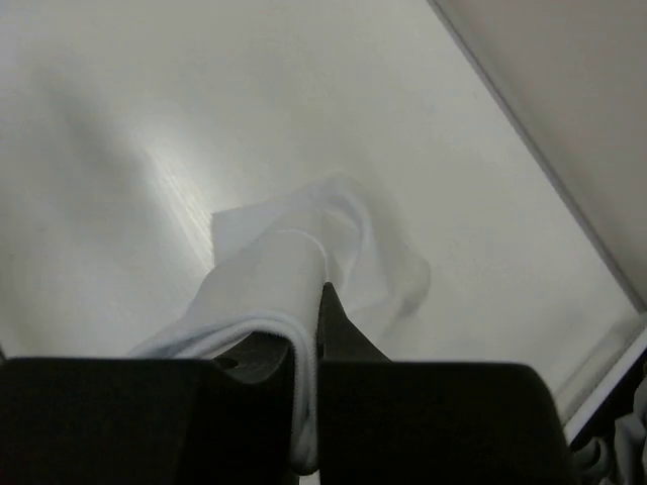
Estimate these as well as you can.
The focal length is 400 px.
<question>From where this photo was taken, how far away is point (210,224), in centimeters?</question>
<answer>46.3 cm</answer>
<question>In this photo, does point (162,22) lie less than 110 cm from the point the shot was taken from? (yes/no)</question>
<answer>Yes</answer>
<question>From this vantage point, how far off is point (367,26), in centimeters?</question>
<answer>56.8 cm</answer>
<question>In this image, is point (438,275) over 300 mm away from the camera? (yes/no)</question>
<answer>Yes</answer>
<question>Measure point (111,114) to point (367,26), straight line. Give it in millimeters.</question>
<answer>365 mm</answer>
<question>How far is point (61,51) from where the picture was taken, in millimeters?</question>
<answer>466 mm</answer>
